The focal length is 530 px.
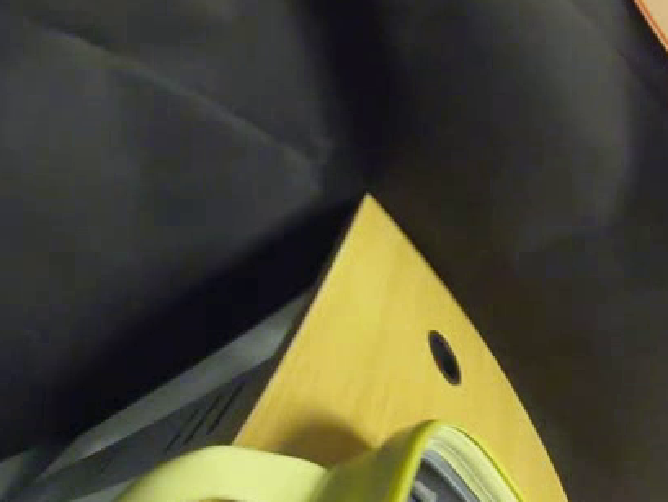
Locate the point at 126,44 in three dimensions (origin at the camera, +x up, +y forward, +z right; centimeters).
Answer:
(23.9, 46.0, -17.5)

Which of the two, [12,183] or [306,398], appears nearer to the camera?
[306,398]

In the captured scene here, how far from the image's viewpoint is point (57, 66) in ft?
1.46

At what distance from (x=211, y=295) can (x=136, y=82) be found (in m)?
0.29

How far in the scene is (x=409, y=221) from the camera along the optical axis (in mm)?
539

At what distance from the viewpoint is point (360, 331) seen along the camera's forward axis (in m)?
0.35

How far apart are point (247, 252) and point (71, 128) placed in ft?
0.80

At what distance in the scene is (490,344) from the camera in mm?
569

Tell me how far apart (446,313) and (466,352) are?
0.153 feet

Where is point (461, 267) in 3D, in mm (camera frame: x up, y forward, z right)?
(-13, 540, 135)

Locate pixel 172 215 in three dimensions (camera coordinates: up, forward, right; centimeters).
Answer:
(4.5, 55.0, -17.2)

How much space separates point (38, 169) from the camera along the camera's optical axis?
0.48m

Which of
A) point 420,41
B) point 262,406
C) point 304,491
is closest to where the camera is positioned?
point 304,491

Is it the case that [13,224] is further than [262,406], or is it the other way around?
[13,224]

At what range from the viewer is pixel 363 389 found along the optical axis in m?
0.31

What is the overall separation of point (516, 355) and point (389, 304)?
228 millimetres

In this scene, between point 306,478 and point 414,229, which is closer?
point 306,478

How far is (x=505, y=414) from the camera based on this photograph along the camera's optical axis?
536 millimetres

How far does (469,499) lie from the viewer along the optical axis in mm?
256

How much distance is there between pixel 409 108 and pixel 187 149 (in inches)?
9.17

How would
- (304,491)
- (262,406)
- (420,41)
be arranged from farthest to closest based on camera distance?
(420,41) → (262,406) → (304,491)

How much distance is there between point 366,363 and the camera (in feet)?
1.09

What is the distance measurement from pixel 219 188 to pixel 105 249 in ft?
0.50
